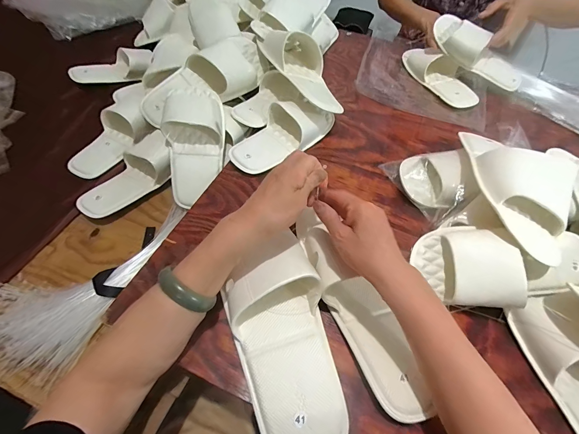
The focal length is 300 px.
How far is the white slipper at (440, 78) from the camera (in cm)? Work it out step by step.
Edge pixels: (409, 49), (477, 104)
Real size parallel to the image plane ≈ 20.3 cm
Size in the image = sqrt((477 - 409)^2 + (104 - 49)^2) = 87 px
Distance = focal length * real size / size in the image = 300 * 20.3 / 87 = 70.0 cm
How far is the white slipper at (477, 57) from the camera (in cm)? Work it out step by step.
Edge pixels: (433, 27), (521, 75)
Real size parallel to the image plane ≈ 22.3 cm
Size in the image = sqrt((521 - 433)^2 + (75 - 27)^2) = 100 px
Distance = focal length * real size / size in the image = 300 * 22.3 / 100 = 66.9 cm
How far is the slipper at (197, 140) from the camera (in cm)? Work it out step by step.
Edge pixels: (188, 86), (188, 209)
Real size parallel to the image plane ≈ 20.9 cm
Size in the image = 209 - 86 = 123 px
Distance = focal length * real size / size in the image = 300 * 20.9 / 123 = 51.0 cm
